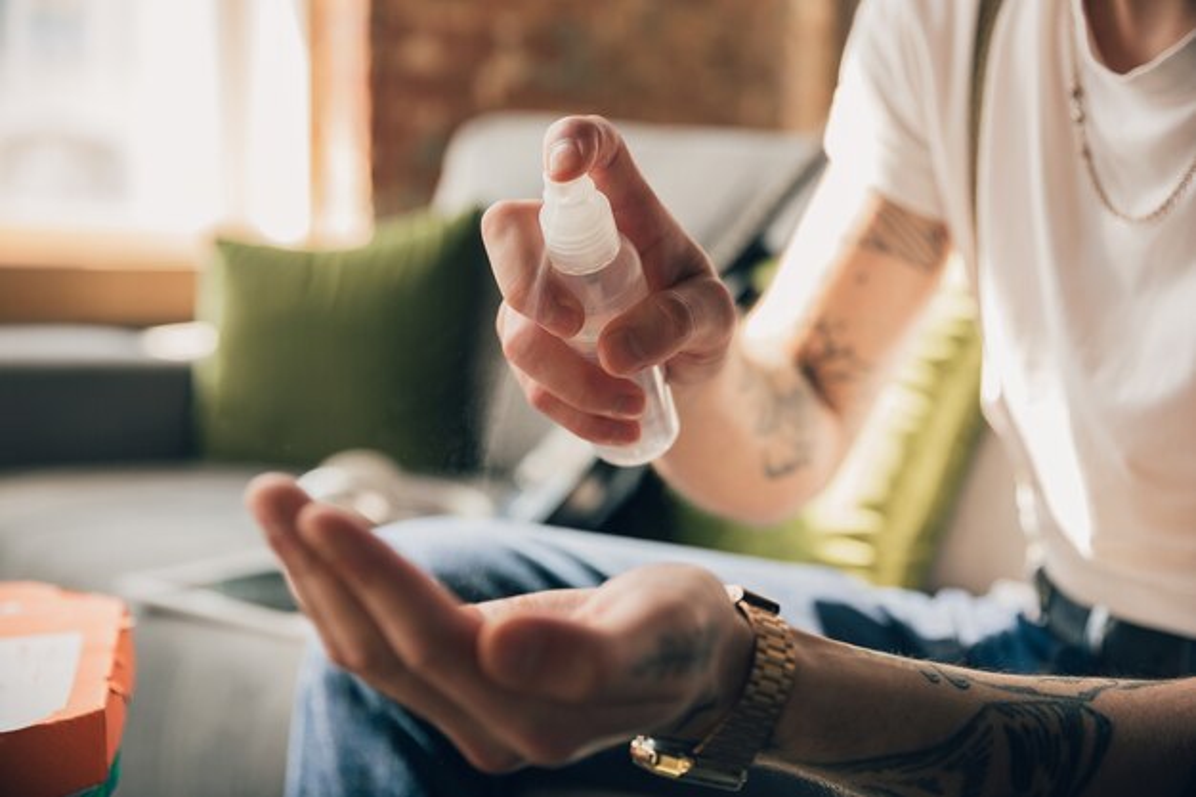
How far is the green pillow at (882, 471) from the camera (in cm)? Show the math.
Opposite edges: (684, 539), (966, 280)
Physical span: about 33.3 cm
Apparent span = sqrt((966 - 684)^2 + (539 - 280)^2) = 383 px
Focal length: about 1290 px
Distance from the camera = focal length * physical span / apparent span = 1290 * 33.3 / 383 = 112.2 cm
